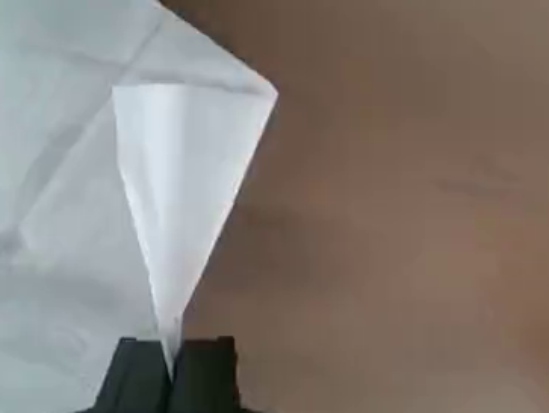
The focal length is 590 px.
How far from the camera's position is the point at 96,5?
148 millimetres

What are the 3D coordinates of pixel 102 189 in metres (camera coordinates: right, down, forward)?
(-0.054, -0.005, 0.179)

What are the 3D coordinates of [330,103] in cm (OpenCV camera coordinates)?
(1.6, -3.1, 17.5)

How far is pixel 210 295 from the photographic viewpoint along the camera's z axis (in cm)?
21.0

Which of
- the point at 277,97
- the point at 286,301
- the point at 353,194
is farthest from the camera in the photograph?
the point at 286,301

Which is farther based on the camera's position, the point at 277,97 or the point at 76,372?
the point at 76,372

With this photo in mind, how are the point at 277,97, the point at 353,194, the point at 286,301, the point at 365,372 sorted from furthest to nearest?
the point at 365,372 > the point at 286,301 > the point at 353,194 > the point at 277,97

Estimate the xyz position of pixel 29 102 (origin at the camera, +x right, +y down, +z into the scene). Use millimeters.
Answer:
(-70, -30, 160)

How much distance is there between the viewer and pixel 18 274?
192 mm

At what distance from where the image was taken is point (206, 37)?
0.518 ft

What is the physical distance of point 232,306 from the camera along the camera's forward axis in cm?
21.4

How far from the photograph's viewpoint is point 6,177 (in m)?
0.172

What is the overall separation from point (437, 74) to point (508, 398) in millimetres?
160

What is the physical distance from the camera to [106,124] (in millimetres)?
167

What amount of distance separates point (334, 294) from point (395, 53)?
0.090 metres

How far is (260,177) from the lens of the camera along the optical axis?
18.6 cm

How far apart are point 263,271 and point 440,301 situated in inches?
2.74

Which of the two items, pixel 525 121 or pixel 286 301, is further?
pixel 286 301

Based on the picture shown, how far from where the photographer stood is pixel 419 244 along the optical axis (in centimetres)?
21.0

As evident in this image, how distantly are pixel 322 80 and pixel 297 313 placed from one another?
91mm

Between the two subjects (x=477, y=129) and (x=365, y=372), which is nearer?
(x=477, y=129)

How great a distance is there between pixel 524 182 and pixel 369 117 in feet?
0.200

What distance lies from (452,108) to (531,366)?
13.1 centimetres
